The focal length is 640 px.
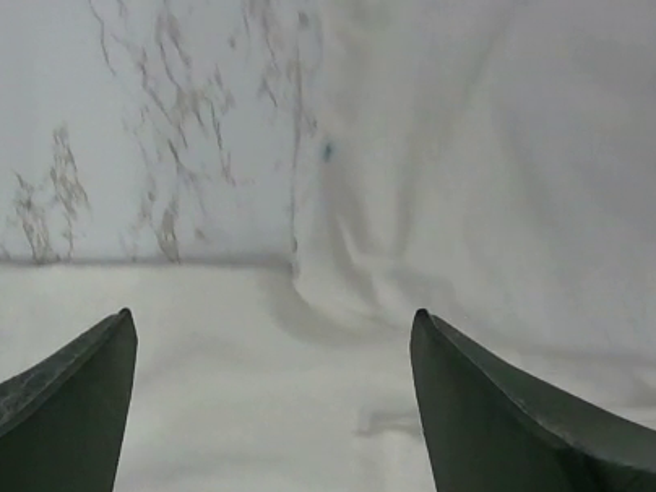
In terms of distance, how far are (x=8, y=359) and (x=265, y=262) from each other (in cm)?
21.4

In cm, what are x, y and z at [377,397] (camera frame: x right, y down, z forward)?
(2.0, 6.2, 26.3)

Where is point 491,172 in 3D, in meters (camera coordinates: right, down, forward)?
(0.058, -0.026, 0.232)

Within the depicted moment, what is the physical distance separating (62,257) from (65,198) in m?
0.034

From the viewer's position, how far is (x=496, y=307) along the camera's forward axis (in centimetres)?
23.6

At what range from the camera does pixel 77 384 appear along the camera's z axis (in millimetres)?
104

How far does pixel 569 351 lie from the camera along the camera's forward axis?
0.741ft

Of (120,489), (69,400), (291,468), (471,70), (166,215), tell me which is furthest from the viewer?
(120,489)

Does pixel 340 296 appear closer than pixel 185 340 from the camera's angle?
Yes

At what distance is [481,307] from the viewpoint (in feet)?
0.784

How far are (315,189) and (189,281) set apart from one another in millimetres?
85

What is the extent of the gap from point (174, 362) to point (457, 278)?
0.154m

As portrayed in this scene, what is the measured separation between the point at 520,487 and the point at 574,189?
6.03 inches

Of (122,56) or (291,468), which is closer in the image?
(291,468)

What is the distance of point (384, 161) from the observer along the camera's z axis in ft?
0.823

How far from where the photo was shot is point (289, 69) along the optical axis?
266mm

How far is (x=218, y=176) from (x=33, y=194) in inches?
5.43

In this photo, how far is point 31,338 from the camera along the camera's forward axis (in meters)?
0.373

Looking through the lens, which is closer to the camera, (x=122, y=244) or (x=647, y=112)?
(x=647, y=112)

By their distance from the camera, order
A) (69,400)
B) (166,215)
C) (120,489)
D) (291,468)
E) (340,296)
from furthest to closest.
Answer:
(120,489), (166,215), (291,468), (340,296), (69,400)

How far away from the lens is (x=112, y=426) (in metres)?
0.127

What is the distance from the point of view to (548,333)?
0.750 ft

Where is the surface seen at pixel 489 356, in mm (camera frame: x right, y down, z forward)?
(29, 20, 118)
